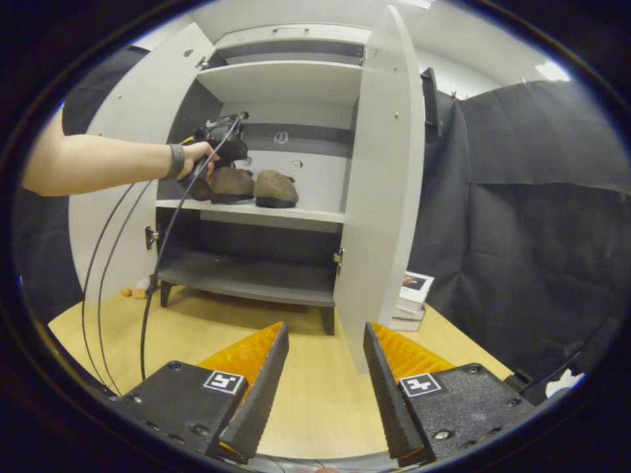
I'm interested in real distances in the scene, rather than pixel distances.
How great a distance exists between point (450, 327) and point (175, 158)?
2.836ft

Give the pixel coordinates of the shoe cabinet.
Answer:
[279, 79]

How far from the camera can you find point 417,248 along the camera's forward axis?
1000 millimetres

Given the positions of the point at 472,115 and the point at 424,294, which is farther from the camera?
the point at 472,115

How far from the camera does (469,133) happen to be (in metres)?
0.834

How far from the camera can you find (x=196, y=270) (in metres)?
0.469

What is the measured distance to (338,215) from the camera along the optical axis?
0.414 metres

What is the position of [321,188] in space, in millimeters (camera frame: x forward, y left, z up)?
(667, -17, 178)

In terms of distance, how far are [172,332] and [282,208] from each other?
0.416 m

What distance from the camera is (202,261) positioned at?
533mm

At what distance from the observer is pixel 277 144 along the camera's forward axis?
637mm

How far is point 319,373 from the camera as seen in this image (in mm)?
313

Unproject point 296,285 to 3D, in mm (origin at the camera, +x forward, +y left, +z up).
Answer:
(464, 43, -126)

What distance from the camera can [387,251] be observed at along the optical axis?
0.206 metres

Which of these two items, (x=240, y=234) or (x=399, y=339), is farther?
(x=240, y=234)

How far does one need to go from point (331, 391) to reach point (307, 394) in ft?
0.137

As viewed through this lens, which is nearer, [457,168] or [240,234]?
[240,234]

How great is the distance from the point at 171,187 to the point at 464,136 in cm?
142.8
